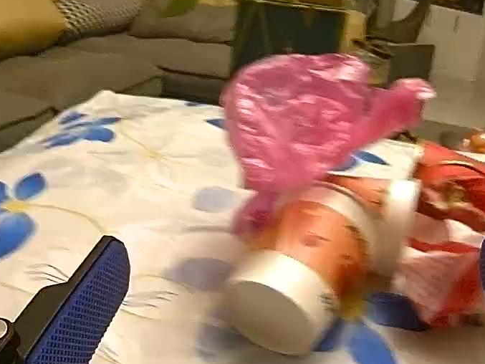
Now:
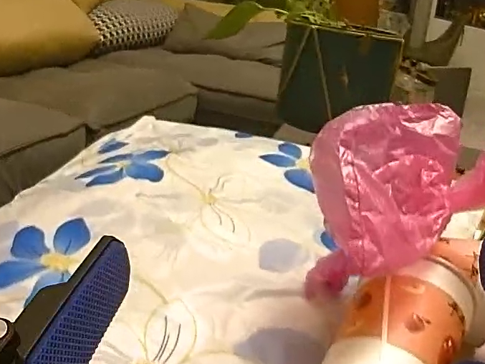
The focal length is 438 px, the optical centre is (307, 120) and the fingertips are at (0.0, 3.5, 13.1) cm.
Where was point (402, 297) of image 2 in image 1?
[301, 218]
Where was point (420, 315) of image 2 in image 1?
[316, 233]
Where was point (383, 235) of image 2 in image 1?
[276, 157]
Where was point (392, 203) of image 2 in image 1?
[289, 133]
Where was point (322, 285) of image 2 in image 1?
[249, 223]
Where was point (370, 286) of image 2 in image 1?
[279, 213]
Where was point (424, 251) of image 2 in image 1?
[316, 173]
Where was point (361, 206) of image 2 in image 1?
[255, 132]
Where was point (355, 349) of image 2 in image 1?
[255, 260]
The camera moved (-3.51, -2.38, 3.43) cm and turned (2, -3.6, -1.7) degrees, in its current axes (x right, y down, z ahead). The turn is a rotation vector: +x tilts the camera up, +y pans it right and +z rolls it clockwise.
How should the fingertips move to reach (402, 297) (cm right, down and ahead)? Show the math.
Match in image 1: (301, 218)
Lens distortion: too large to triangulate
Estimated depth ~ 19.4 cm
Right of the camera ~ 4.5 cm
Down from the camera ~ 8.5 cm
From the fingertips = (right, down, depth) - fingertips = (4.5, 8.5, 19.4) - (0.0, 3.5, 13.1) = (4.5, 5.0, 6.3) cm
Between the fingers? no
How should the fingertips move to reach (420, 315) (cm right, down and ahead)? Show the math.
Match in image 1: (316, 233)
Lens distortion: too large to triangulate
Estimated depth ~ 18.4 cm
Right of the camera ~ 5.2 cm
Down from the camera ~ 9.1 cm
From the fingertips = (right, down, depth) - fingertips = (5.2, 9.1, 18.4) - (0.0, 3.5, 13.1) = (5.2, 5.6, 5.3) cm
Between the fingers? no
